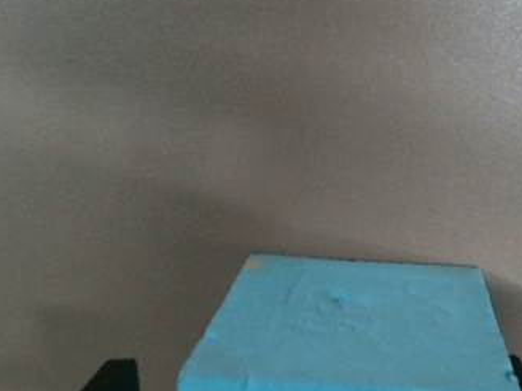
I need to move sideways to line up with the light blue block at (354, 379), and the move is 0.010 meters to the right.
